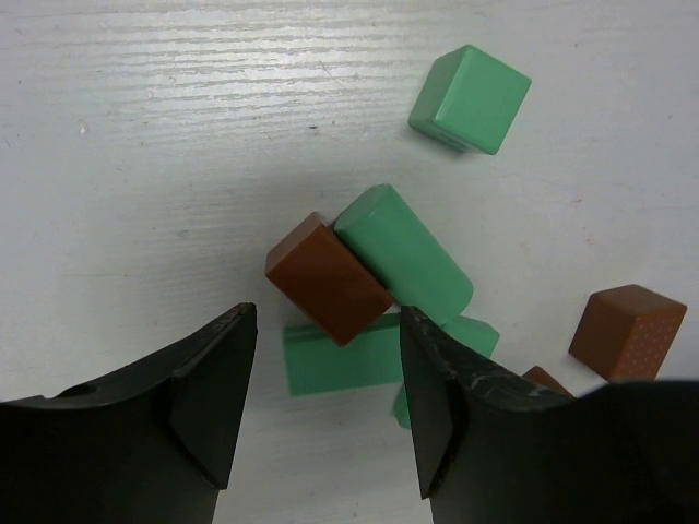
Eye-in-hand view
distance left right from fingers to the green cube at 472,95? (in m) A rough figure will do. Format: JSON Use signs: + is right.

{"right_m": 0.05}

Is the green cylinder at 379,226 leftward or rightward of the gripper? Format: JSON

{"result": "right"}

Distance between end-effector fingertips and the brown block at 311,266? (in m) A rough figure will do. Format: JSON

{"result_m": 0.02}

